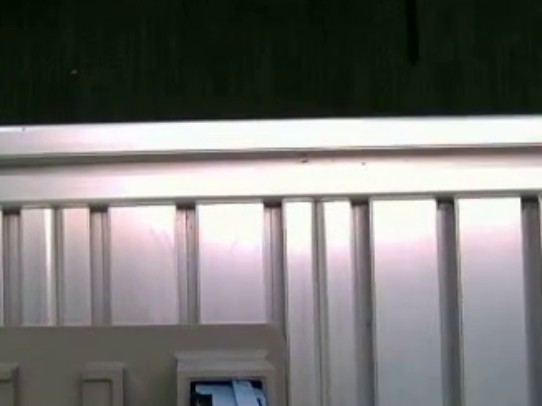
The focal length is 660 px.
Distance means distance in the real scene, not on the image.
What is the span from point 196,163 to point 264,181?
0.03 metres

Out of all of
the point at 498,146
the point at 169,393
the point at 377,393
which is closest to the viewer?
the point at 169,393

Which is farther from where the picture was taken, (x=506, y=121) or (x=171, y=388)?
(x=506, y=121)

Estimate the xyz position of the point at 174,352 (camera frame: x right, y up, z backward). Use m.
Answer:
(-0.042, -0.065, -0.281)

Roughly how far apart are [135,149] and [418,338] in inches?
6.11

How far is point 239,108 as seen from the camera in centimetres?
114.8

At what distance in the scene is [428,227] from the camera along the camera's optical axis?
0.31 m

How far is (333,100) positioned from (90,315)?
93.4 centimetres

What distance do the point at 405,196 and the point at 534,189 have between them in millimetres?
60

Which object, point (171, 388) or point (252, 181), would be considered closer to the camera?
point (171, 388)

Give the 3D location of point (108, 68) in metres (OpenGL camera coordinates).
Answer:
(-0.280, 0.230, -1.127)

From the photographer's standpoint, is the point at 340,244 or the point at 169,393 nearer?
the point at 169,393

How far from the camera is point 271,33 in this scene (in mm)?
1172

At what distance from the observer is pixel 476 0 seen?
4.075ft

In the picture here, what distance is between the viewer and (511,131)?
31.8 centimetres

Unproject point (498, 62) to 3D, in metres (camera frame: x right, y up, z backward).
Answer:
(0.399, 0.247, -1.232)

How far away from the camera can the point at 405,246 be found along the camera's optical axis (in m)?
0.31

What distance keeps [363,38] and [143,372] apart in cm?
100.6

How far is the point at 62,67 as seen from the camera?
3.667 ft

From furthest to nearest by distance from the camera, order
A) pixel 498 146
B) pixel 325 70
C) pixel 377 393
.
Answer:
pixel 325 70 > pixel 498 146 > pixel 377 393

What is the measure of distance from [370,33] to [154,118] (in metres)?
0.40

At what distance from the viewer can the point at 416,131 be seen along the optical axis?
1.030 ft

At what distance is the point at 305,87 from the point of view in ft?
3.83
